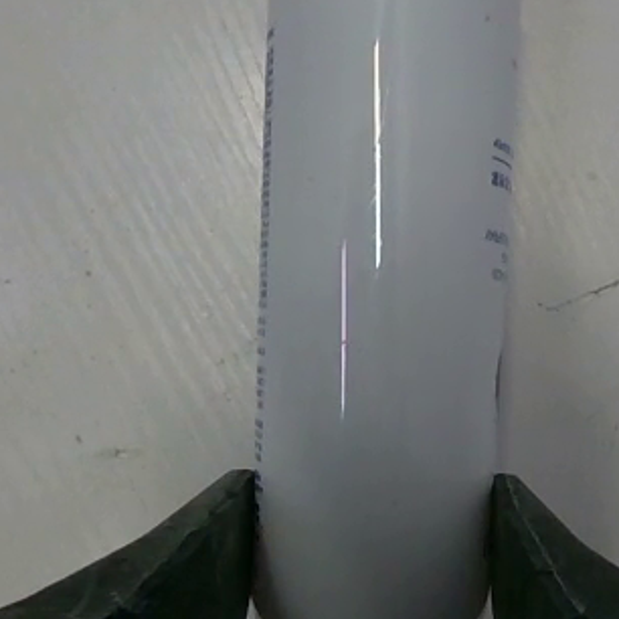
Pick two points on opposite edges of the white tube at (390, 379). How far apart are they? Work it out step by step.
Physical span ≈ 4.0 cm
Edge pixels: (260, 375), (494, 383)
Span in the image = sqrt((494 - 260)^2 + (383 - 375)^2) = 234 px
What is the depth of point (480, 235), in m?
0.133
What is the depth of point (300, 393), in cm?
13.1
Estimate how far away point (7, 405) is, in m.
0.164
